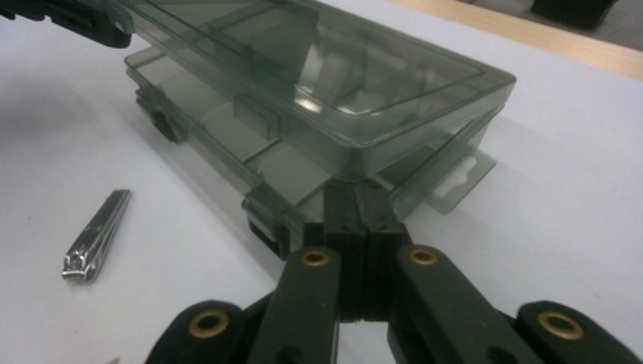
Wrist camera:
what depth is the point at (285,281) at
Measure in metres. 0.063 metres.
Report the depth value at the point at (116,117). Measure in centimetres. 24.1 centimetres.
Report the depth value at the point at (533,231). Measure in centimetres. 16.9 centimetres.
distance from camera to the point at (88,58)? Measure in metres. 0.297 metres.
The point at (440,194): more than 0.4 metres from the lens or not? Nope.
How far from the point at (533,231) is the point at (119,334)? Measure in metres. 0.204 metres.
